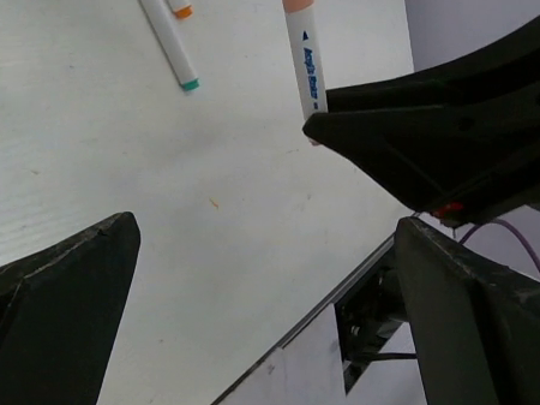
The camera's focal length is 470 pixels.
> Is it pixel (418, 248) or pixel (153, 299) that's closer to the camera?
Pixel (418, 248)
> Of the two, pixel (192, 364) and pixel (49, 202), which one is farther back?
Pixel (192, 364)
> How far into the scene is pixel (472, 214), counting from the camera in mm? No need to be exact.
238 millimeters
> Taking 900 millimeters as the threshold, is pixel (372, 346) beyond it from the camera?
Nope
> Kindly provide the distance between pixel (372, 346) and pixel (472, 214). [mm] No need to be exact.
355 millimeters
> depth from camera for pixel (443, 137)
[mm] No need to be exact.
209 millimeters
> Between pixel (192, 364) and pixel (49, 202), what's the distance in mm? No need to be exact.
159 millimeters
